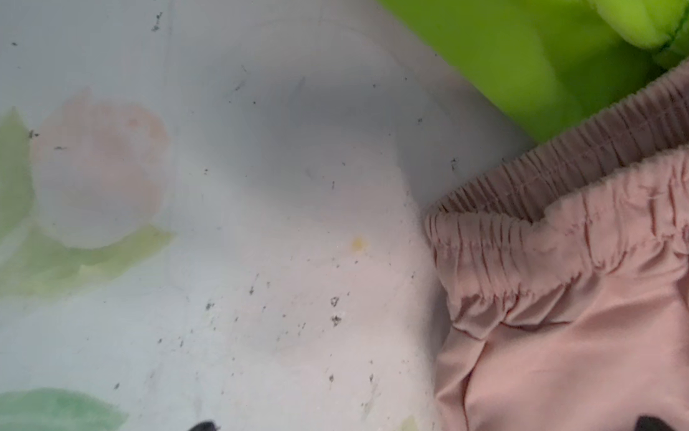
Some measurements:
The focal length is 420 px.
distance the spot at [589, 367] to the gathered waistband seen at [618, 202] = 6.1cm
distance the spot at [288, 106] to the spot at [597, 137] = 10.4cm
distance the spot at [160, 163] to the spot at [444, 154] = 9.5cm
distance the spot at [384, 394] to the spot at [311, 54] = 11.8cm
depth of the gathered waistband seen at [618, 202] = 11.2cm
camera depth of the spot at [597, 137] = 12.2cm
